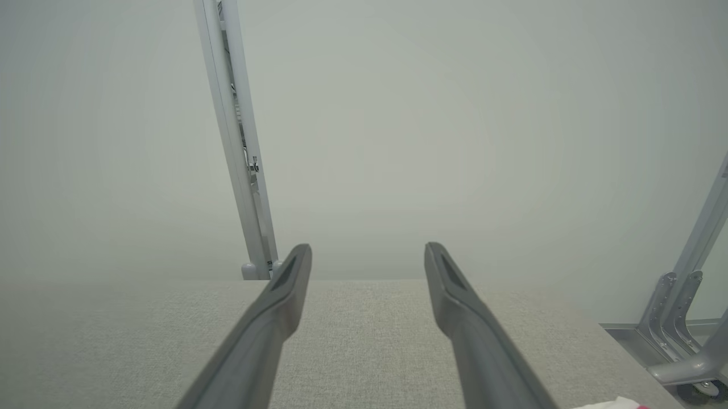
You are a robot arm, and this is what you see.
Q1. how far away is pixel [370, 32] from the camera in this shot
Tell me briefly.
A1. Maybe 19.6 in.

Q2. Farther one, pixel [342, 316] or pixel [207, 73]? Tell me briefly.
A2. Pixel [207, 73].

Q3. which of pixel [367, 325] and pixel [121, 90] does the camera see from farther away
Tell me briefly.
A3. My answer is pixel [121, 90].

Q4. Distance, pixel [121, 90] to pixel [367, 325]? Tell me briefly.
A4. 26.6 in

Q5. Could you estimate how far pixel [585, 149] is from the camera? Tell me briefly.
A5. 21.5 in, roughly.

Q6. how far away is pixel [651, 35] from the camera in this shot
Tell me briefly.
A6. 18.0 in, roughly.

